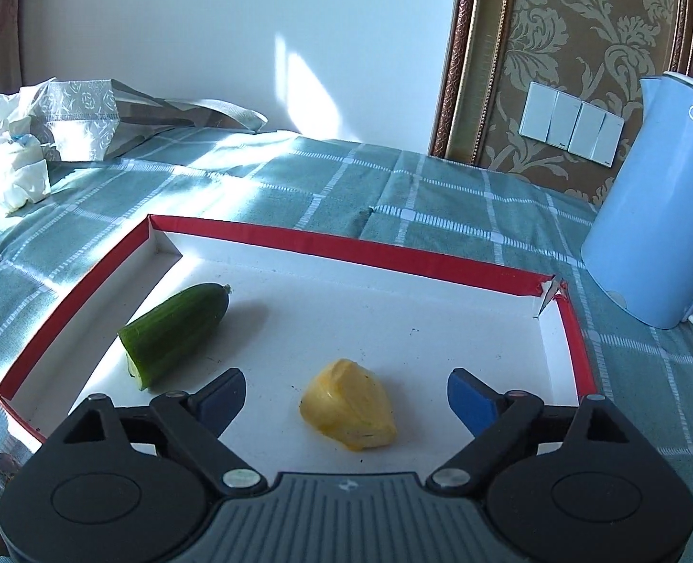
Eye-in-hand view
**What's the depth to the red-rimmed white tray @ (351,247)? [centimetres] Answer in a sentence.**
Measured from the camera, the red-rimmed white tray @ (351,247) is 24.2 cm away.

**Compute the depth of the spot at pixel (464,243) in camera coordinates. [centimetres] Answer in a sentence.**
The depth of the spot at pixel (464,243) is 31.5 cm.

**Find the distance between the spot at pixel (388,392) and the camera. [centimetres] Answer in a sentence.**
Along the camera's viewing axis, the spot at pixel (388,392) is 19.0 cm out.

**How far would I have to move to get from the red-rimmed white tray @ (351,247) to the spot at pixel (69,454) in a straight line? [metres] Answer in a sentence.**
The segment joining the red-rimmed white tray @ (351,247) and the spot at pixel (69,454) has a length of 0.210 m.

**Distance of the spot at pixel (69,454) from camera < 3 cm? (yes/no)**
No

